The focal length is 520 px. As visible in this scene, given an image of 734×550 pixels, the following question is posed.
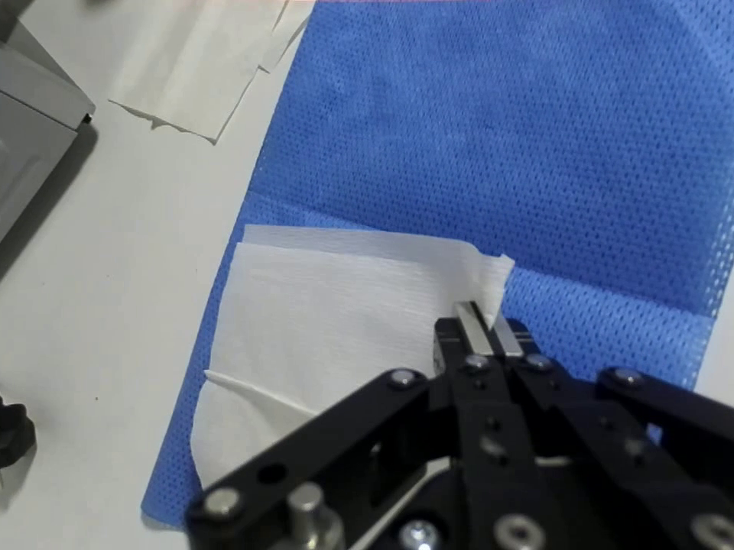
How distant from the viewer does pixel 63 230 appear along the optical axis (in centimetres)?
42.5

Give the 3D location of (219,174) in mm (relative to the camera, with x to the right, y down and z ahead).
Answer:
(-100, -69, 358)

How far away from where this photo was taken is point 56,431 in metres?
0.37

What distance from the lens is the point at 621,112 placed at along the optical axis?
0.802 feet

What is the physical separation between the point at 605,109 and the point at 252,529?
245 millimetres

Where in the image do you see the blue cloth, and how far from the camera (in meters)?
(541, 153), 0.260 meters

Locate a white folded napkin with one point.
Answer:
(327,313)

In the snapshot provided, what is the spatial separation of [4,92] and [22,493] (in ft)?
0.92

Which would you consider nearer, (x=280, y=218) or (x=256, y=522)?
(x=256, y=522)

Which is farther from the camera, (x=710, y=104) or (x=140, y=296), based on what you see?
(x=140, y=296)

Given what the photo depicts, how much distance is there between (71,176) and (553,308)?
1.304 ft

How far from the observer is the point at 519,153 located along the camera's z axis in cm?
26.6

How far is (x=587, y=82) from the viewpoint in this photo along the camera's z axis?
25.7cm

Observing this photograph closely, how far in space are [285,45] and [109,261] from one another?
202mm

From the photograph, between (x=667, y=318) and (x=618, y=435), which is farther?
(x=667, y=318)

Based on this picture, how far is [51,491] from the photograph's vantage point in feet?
1.17

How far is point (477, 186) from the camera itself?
27.3 centimetres

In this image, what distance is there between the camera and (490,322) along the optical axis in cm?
15.9

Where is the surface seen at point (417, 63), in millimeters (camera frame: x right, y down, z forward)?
(30, -128, 315)
